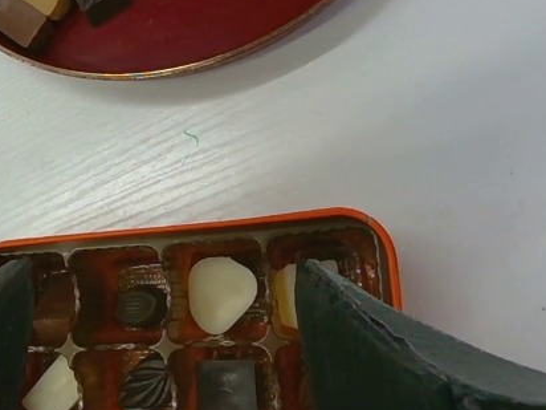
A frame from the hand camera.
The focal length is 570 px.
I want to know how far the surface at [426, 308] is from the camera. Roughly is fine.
~27 centimetres

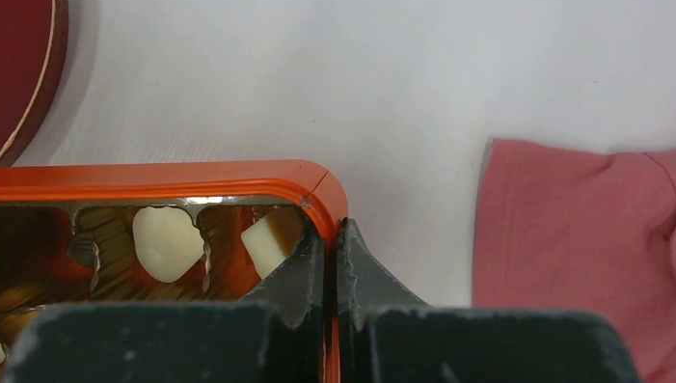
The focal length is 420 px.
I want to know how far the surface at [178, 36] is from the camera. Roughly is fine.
~27 centimetres

